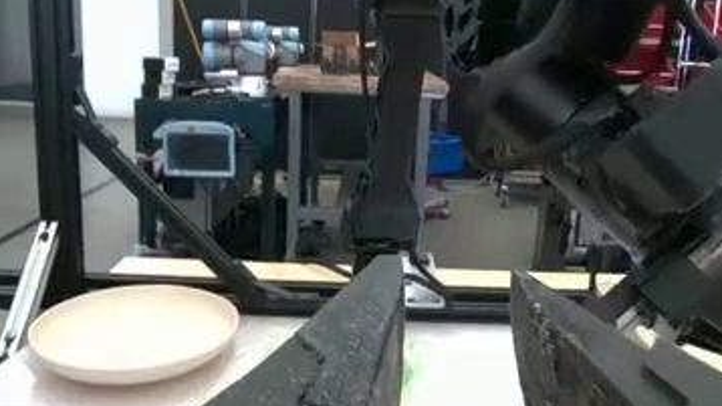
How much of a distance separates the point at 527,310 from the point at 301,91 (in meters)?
2.64

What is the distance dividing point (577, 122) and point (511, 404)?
37.2 centimetres

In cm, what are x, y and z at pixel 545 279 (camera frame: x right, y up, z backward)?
(24.2, -9.9, -85.4)

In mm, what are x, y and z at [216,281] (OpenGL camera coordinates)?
(-167, -91, -776)

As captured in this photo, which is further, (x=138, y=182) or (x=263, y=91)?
(x=263, y=91)

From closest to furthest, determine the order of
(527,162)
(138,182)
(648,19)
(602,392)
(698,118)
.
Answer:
1. (602,392)
2. (698,118)
3. (648,19)
4. (527,162)
5. (138,182)

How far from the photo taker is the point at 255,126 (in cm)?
260.4

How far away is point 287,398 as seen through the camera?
63 millimetres

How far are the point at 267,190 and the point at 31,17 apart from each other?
229.7 centimetres

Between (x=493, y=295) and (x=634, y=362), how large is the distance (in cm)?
73.1

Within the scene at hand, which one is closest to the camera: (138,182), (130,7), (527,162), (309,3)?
(527,162)

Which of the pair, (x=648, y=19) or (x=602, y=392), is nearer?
(x=602, y=392)

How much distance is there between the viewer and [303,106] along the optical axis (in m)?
2.73

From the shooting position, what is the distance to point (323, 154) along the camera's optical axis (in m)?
2.98

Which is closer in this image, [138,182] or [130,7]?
[138,182]

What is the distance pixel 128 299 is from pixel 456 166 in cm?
315.4

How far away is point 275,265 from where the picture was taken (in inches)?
34.55

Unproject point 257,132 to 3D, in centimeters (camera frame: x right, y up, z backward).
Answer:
(-41.2, 28.4, -261.8)

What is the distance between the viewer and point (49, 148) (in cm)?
70.0

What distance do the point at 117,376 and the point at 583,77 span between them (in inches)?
18.25

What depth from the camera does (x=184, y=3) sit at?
3.73 m

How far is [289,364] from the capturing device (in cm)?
7.0

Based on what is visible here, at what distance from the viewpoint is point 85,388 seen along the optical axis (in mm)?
587
